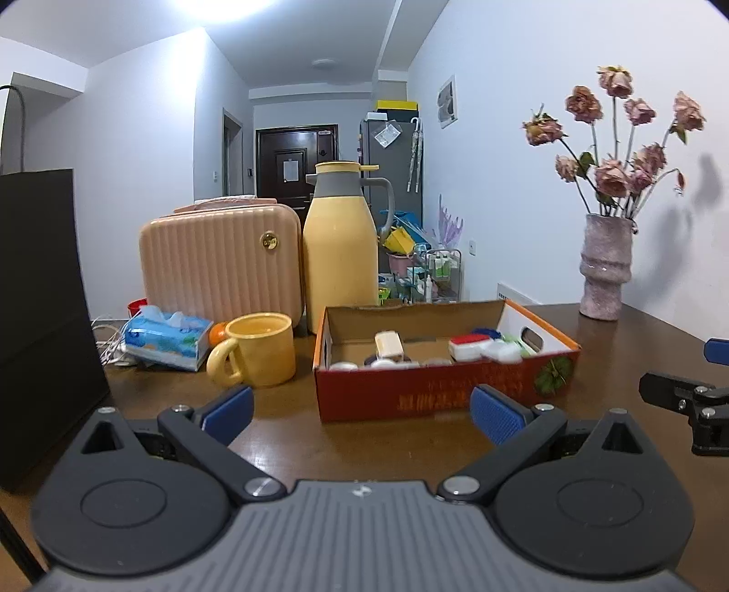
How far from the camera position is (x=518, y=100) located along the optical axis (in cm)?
124.0

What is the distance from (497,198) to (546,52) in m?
0.823

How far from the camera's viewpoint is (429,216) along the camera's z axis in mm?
2864

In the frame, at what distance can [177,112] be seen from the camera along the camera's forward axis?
220.8cm

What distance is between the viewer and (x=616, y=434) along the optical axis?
7.6 cm

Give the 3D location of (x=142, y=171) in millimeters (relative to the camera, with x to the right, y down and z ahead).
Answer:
(-1886, -1129, 2301)

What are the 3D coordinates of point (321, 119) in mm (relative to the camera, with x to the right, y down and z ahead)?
(-591, -2596, 4284)

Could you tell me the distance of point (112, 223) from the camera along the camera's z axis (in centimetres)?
238.1

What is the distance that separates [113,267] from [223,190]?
4.655 ft

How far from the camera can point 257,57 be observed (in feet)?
9.525

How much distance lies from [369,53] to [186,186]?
8.052 feet

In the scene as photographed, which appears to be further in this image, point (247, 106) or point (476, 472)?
point (247, 106)

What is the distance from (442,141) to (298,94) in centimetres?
274.9

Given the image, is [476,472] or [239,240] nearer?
[476,472]

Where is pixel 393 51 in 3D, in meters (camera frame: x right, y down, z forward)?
(0.300, -2.525, 2.714)

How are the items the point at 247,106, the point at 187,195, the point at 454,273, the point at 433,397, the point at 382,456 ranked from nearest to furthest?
the point at 382,456 → the point at 433,397 → the point at 454,273 → the point at 187,195 → the point at 247,106

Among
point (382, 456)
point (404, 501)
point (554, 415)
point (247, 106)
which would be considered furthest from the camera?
point (247, 106)

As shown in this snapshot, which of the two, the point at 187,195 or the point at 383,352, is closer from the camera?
the point at 383,352

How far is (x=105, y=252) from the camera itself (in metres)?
2.438

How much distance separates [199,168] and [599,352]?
3014mm

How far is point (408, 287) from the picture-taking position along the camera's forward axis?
8.584 feet

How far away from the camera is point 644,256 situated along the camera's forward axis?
68.9 centimetres

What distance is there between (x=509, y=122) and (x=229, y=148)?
3.453 meters
